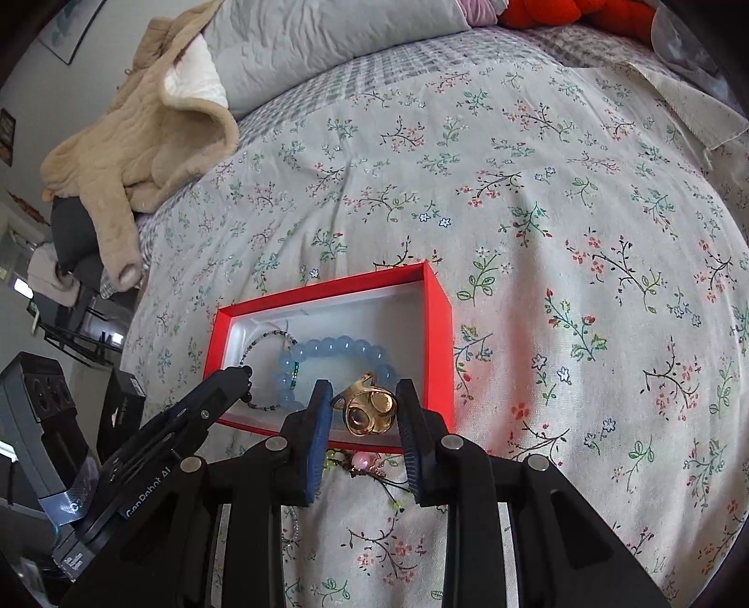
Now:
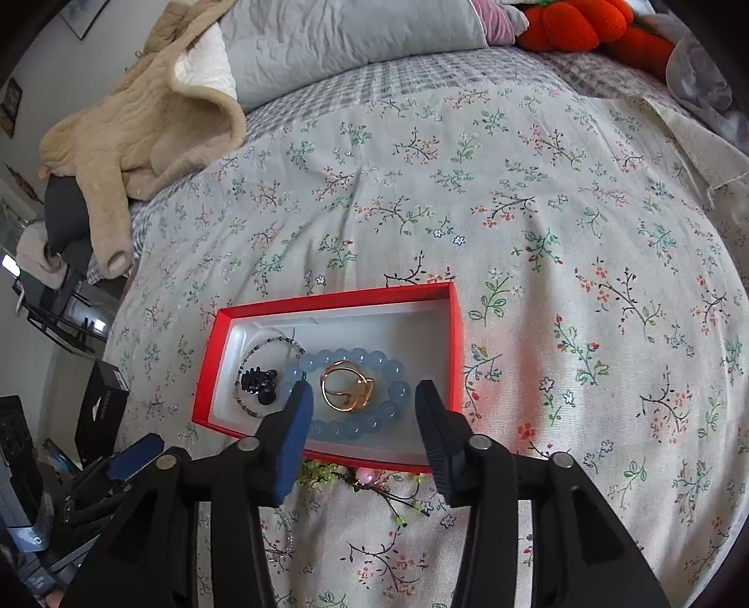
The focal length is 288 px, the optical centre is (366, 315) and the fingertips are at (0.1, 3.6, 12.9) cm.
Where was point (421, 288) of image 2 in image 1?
[398, 271]
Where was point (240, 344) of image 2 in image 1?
[241, 341]
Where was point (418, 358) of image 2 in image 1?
[399, 342]
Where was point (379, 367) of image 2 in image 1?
[363, 354]
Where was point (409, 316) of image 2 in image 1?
[390, 301]
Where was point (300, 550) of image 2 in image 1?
[305, 537]
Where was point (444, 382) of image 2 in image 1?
[421, 366]
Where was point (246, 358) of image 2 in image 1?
[245, 353]
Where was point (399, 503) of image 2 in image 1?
[395, 488]
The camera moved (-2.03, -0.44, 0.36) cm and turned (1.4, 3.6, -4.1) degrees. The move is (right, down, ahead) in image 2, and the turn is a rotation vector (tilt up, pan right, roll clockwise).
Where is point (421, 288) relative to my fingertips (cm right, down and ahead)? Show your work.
Match in image 1: (398, 271)
Lens distortion: small
With the camera's turn undone = (398, 271) rotated by (-1.4, -3.6, 4.1) degrees = (383, 280)
Disparity in x = 383 - 421 = -38 px
Pixels from centre = 383 - 366 = 17 px
Depth = (focal length · move right - pixels from centre · move ahead) / disparity = (288 · (-2.03) - 17 · 0.36) / (-38) = (-584.64 - 6.12) / (-38) = -590.76 / (-38) = 15.5 cm
Right of the camera = (x - centre x) · depth / focal length = (421 - 366) · 15.5 / 288 = 3.0 cm
Down from the camera = (y - centre y) · depth / focal length = (288 - 315) · 15.5 / 288 = -1.5 cm
Offset = (right, down, depth) - fingertips = (3.0, -1.5, 15.5) - (0.1, 3.6, 12.9) = (2.9, -5.1, 2.6) cm
Is that point where the fingertips would close? no
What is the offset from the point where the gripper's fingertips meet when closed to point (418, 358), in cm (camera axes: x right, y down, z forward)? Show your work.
Match in image 1: (399, 342)
Lens distortion: small
With the camera's turn undone = (399, 342) rotated by (-1.4, -3.6, 4.1) degrees = (379, 351)
Disparity in x = 379 - 418 = -39 px
Pixels from centre = 379 - 366 = 13 px
Depth = (focal length · move right - pixels from centre · move ahead) / disparity = (288 · (-2.03) - 13 · 0.36) / (-39) = (-584.64 - 4.68) / (-39) = -589.32 / (-39) = 15.1 cm
Right of the camera = (x - centre x) · depth / focal length = (418 - 366) · 15.1 / 288 = 2.7 cm
Down from the camera = (y - centre y) · depth / focal length = (358 - 315) · 15.1 / 288 = 2.3 cm
Offset = (right, down, depth) - fingertips = (2.7, 2.3, 15.1) - (0.1, 3.6, 12.9) = (2.6, -1.3, 2.2) cm
Is that point where the fingertips would close? no
